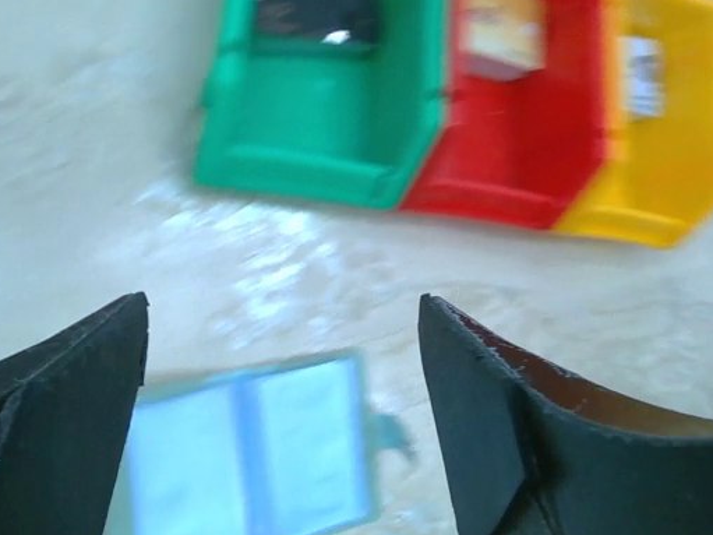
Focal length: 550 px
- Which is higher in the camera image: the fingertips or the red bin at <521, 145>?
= the red bin at <521, 145>
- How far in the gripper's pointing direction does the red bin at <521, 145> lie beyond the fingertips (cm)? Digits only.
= 22.3
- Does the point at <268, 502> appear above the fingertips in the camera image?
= no
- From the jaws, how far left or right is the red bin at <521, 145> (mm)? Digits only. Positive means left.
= -164
